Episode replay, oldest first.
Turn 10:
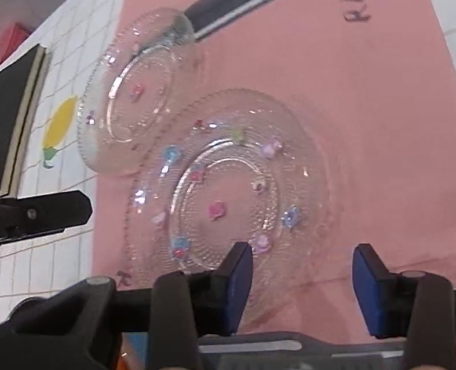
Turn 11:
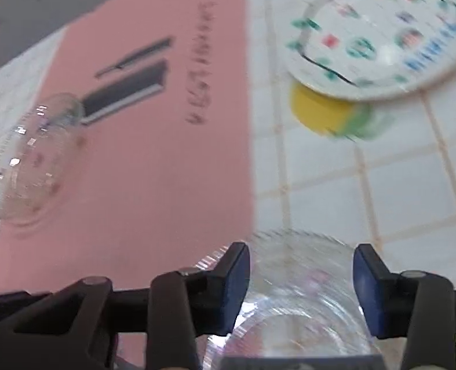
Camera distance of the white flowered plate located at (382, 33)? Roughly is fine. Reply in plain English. I'd say 277 mm.
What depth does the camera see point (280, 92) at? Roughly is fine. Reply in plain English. That's 303 mm.
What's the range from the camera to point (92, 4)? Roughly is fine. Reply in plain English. About 1525 mm.
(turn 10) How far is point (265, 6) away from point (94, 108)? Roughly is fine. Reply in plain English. 195 mm or so.
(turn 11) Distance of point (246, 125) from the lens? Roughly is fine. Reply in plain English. It's roughly 303 mm from the lens.
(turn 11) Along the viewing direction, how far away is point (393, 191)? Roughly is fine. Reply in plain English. Looks like 226 mm.
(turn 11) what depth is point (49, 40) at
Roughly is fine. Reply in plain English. Somewhere near 582 mm.
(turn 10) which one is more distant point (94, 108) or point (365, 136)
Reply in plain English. Point (94, 108) lies farther out.
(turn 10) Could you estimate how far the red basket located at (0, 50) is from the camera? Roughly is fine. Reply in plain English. Around 1691 mm.
